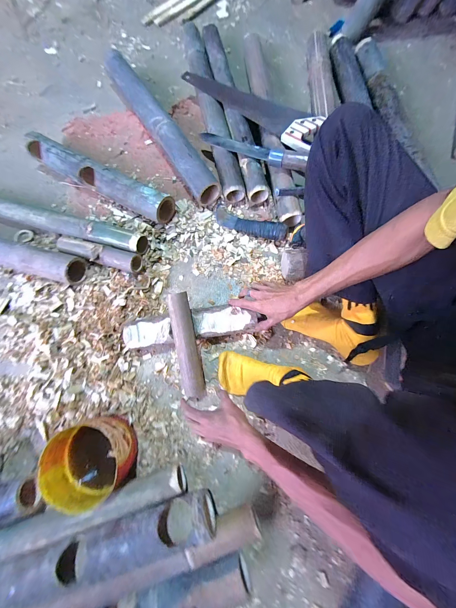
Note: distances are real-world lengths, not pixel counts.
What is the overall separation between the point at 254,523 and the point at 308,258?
1.816 ft

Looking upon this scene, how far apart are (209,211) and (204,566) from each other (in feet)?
2.550

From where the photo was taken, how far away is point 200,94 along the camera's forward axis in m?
0.677

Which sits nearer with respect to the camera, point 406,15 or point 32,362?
point 32,362

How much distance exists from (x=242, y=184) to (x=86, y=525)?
806mm

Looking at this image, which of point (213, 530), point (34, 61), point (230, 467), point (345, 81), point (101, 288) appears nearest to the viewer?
point (213, 530)

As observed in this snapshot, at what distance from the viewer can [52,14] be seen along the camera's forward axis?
0.858 metres

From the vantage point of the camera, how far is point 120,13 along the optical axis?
0.849 m

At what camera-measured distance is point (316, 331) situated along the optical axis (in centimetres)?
51.4

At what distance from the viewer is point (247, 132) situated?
0.605m

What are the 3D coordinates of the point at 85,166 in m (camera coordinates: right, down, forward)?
(-0.372, -0.358, 0.599)

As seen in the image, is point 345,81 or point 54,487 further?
point 345,81

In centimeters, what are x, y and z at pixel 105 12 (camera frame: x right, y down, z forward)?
(-45.6, -108.6, 85.7)

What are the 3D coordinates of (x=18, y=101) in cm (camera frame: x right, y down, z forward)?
(-69.4, -67.1, 76.1)

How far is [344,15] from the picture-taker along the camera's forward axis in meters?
0.737

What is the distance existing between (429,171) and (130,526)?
39.76 inches

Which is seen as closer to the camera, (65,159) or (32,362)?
(32,362)

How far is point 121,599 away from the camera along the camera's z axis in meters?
0.423

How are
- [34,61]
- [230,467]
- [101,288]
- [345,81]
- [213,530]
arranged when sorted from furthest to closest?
[34,61]
[345,81]
[101,288]
[230,467]
[213,530]

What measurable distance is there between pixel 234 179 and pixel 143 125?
0.345 meters

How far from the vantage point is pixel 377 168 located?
336 mm

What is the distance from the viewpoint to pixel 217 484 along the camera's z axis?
19.69 inches

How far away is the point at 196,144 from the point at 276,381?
0.704m
